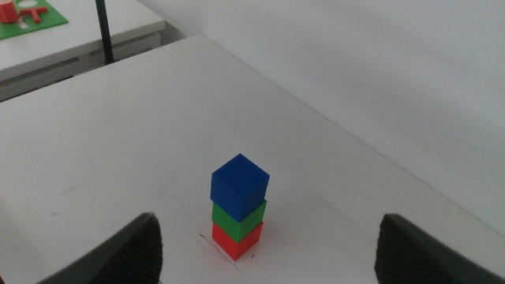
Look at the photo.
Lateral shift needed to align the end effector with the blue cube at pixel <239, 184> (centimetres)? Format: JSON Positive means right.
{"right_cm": -2.1}
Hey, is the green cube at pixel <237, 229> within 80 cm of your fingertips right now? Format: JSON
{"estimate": true}
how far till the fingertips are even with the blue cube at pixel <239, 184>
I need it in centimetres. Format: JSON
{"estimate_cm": 26.6}
